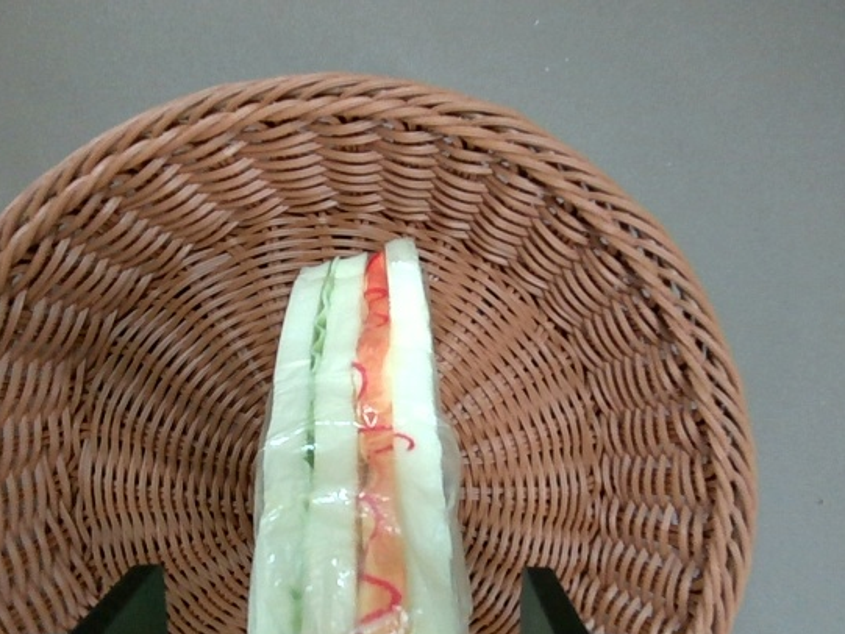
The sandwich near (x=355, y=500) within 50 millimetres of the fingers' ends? yes
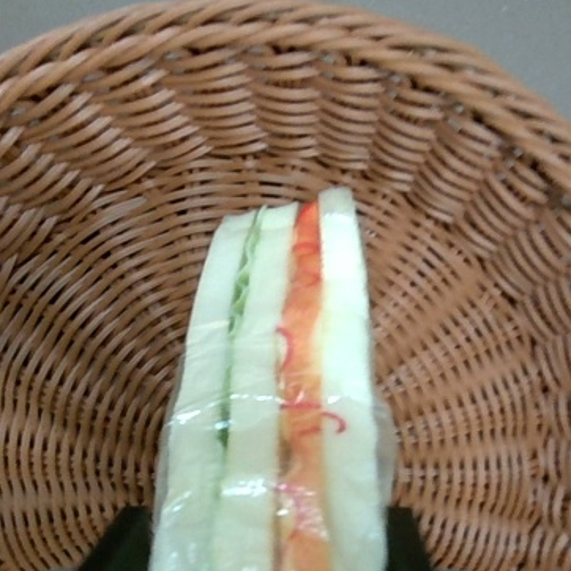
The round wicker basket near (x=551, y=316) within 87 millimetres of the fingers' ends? no
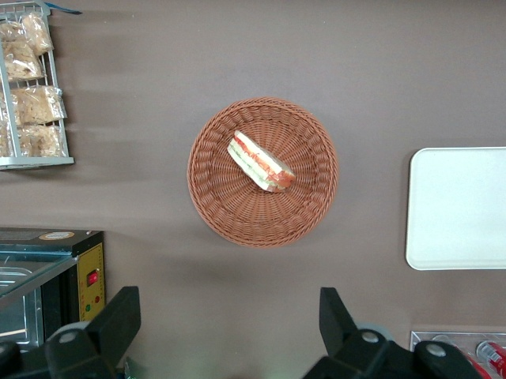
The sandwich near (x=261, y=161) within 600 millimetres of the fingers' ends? yes
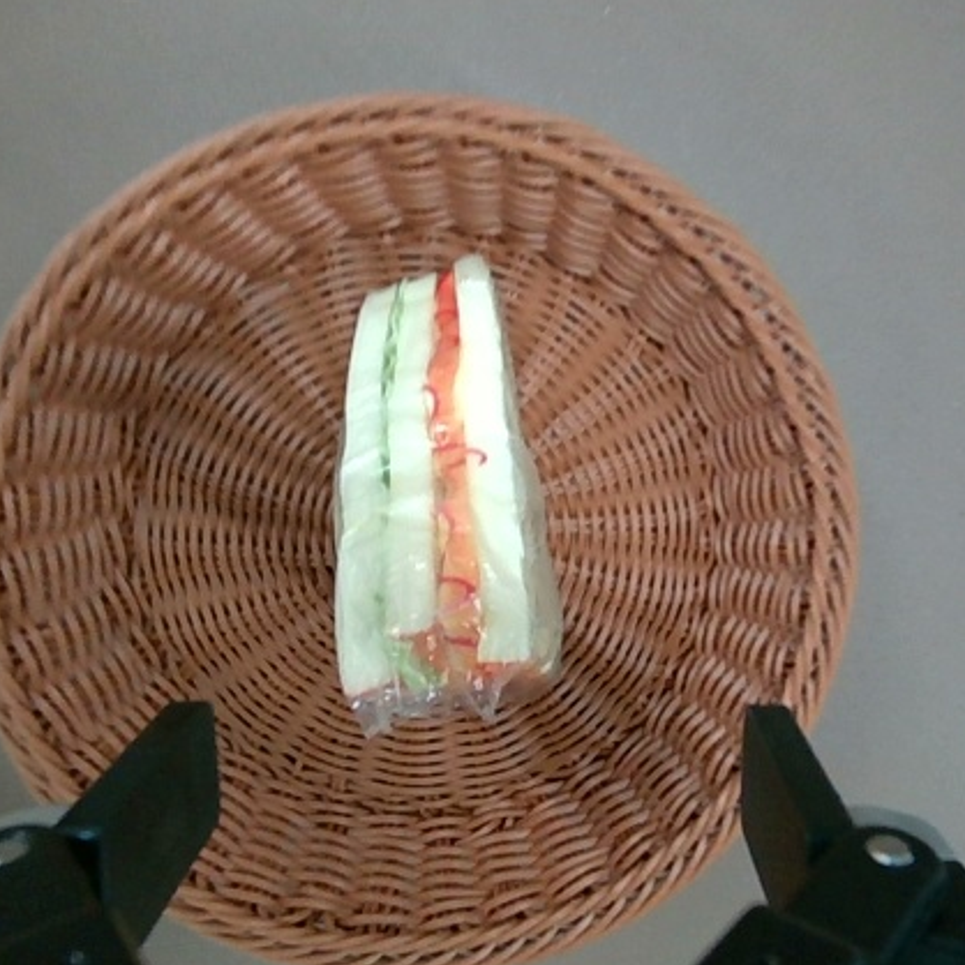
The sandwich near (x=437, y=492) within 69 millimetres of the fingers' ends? no
